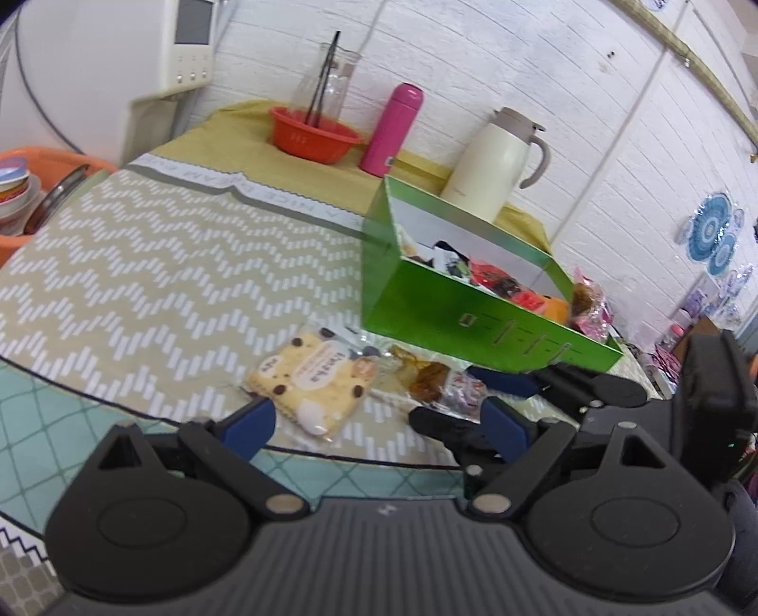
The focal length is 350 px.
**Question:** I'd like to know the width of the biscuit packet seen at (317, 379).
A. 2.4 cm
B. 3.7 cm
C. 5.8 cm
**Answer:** C

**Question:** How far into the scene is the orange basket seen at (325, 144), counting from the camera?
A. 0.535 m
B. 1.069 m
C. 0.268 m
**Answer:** A

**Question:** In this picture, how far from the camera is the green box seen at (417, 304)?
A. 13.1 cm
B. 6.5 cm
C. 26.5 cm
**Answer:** C

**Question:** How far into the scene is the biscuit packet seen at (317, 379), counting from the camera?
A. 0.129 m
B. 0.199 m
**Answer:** B

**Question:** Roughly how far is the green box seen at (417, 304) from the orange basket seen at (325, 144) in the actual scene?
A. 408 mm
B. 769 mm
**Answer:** A

